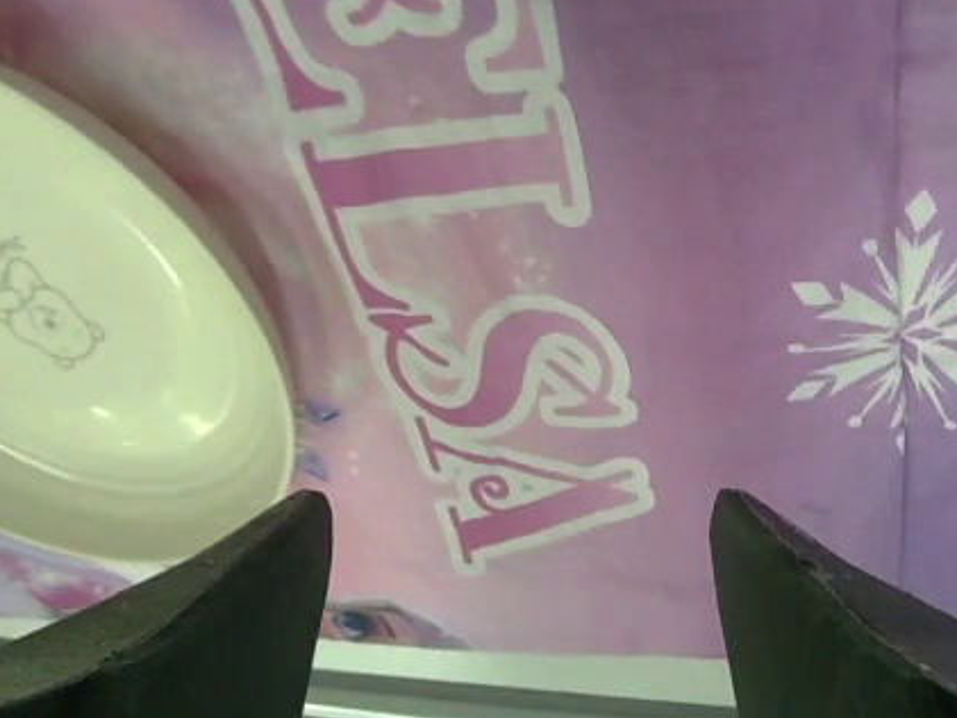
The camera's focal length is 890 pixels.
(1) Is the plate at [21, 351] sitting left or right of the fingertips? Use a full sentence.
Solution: The plate at [21, 351] is positioned to the gripper's left.
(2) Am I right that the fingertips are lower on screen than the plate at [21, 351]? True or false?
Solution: True.
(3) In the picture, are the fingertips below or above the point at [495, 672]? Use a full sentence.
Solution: In the picture, the fingertips are above the point at [495, 672].
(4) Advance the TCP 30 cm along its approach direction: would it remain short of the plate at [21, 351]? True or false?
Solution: false
